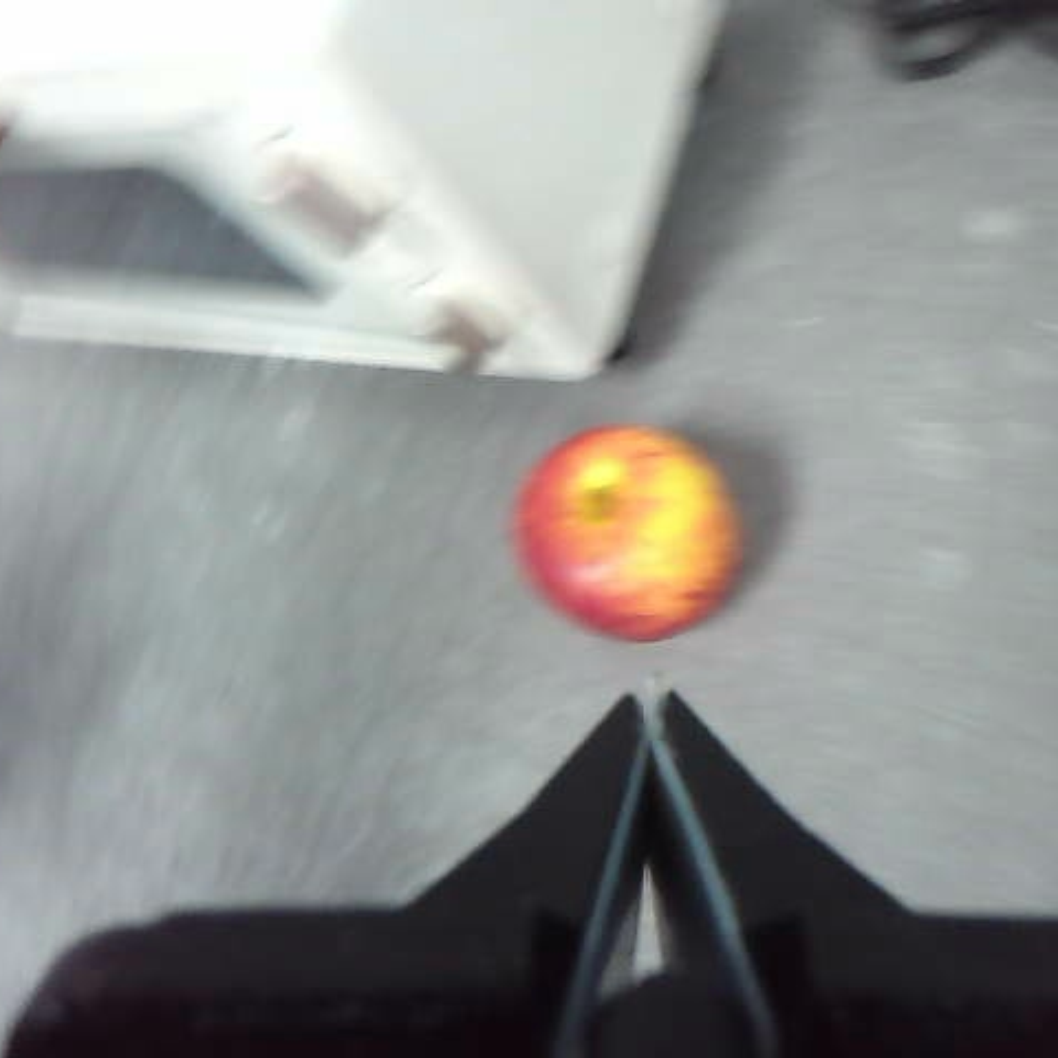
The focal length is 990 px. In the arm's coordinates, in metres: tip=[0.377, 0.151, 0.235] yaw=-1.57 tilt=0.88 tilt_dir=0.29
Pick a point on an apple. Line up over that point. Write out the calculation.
Apple: pixel (627, 532)
Spot straight below the gripper: (862, 892)
Offset right in the picture ≈ -0.060 m
Offset up in the picture ≈ 0.106 m
Picture right, in the arm's axes = (cos(yaw), sin(yaw)) = (cos(-1.57), sin(-1.57)) = (0.001, -1.000)
Picture up, in the arm's axes = (-sin(yaw), cos(yaw)) = (1.000, 0.001)
Move = offset right · picture right + offset up · picture up = -0.060 · (0.001, -1.000) + 0.106 · (1.000, 0.001) = (0.106, 0.060) m
Target = tip + move = (0.377, 0.151) + (0.106, 0.060) = (0.483, 0.211) m
Length of the move = √(0.106² + 0.060²) = 0.122 m
Already lined up (within 0.02 m)? 0.122 ≥ 0.02, so no
